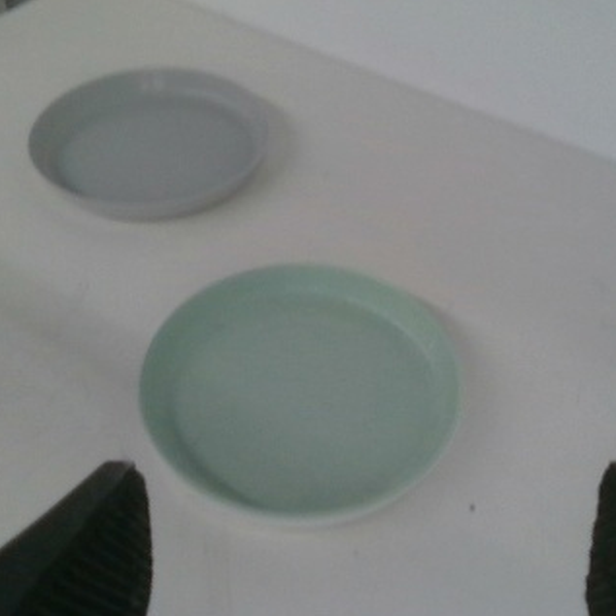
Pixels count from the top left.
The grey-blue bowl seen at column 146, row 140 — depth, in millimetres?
The depth of the grey-blue bowl seen at column 146, row 140 is 708 millimetres.

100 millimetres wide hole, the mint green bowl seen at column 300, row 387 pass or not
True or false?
false

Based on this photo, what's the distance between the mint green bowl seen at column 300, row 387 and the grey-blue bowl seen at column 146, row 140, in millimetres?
The actual distance between the mint green bowl seen at column 300, row 387 and the grey-blue bowl seen at column 146, row 140 is close to 287 millimetres.

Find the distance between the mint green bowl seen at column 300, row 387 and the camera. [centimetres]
The camera is separated from the mint green bowl seen at column 300, row 387 by 52.4 centimetres.

